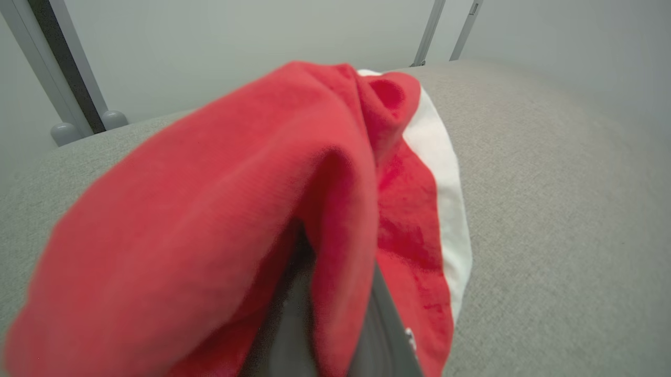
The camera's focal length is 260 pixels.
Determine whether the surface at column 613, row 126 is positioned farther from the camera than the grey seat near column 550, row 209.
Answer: Yes.
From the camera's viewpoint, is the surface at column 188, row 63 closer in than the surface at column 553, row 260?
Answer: No.
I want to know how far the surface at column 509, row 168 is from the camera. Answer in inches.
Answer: 11.1
